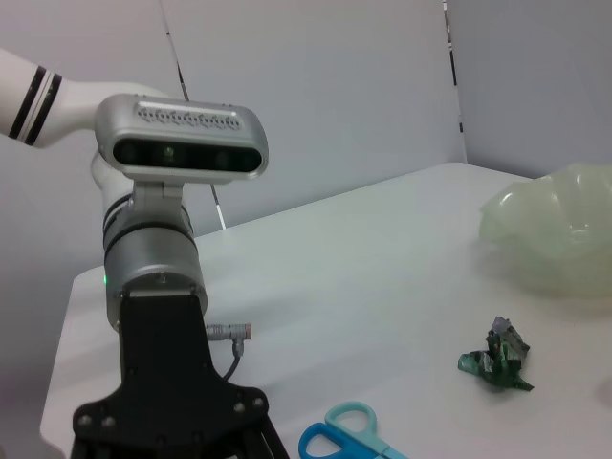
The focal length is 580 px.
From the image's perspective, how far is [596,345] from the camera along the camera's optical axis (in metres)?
0.393

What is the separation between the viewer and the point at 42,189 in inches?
30.69

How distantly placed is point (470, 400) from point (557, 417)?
0.051m

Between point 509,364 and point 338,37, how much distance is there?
596 mm

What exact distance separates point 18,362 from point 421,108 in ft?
2.300

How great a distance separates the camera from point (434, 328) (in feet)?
1.501

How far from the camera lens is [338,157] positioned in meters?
0.886

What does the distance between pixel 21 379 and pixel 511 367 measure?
73.1 cm

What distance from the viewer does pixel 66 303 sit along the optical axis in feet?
2.706

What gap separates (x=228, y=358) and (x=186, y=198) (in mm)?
405

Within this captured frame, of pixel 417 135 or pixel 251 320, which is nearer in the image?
pixel 251 320

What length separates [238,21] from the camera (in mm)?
795

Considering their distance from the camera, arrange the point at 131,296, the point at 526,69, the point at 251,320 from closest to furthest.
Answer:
the point at 131,296 → the point at 251,320 → the point at 526,69

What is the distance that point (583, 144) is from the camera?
0.667m

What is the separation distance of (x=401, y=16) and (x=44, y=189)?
1.821 ft

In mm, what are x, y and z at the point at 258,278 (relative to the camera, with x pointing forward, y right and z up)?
(638, -60, -53)

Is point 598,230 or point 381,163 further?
point 381,163

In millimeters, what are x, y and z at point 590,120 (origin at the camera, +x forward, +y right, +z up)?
(645, 306, 122)

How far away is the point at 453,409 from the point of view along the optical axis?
36.2cm

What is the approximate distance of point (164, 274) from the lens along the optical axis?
31.8 cm

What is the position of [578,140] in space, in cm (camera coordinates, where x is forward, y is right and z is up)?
(67.4, 30.6, 10.5)

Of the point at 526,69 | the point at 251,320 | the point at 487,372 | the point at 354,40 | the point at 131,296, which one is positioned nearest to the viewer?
the point at 131,296

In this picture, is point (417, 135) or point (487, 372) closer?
point (487, 372)
